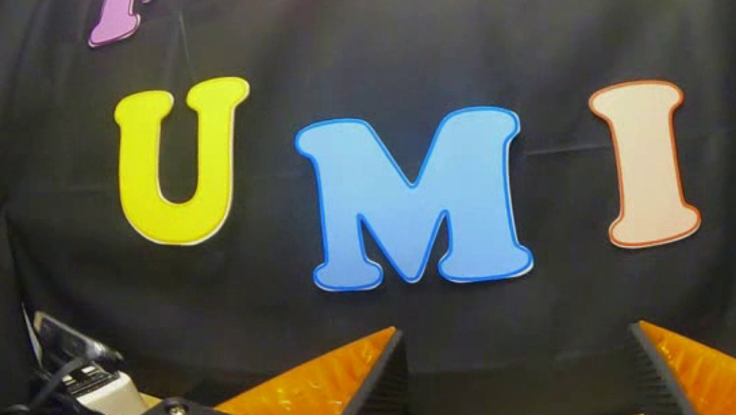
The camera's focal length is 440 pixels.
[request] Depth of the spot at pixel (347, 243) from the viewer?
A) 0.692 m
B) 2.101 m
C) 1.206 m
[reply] A) 0.692 m
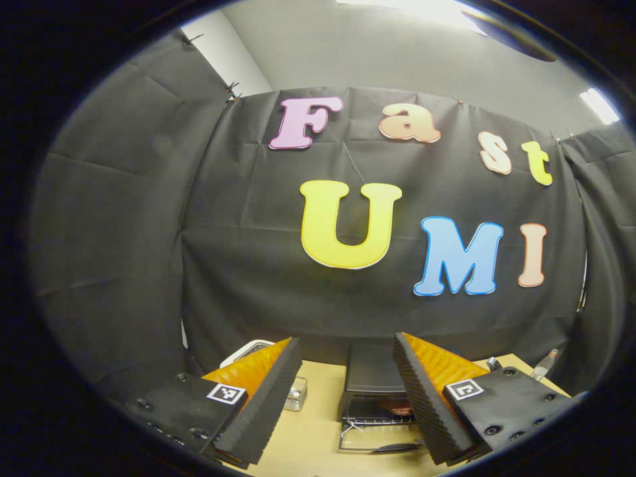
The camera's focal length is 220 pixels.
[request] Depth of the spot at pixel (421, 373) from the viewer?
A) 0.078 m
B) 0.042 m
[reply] A) 0.078 m
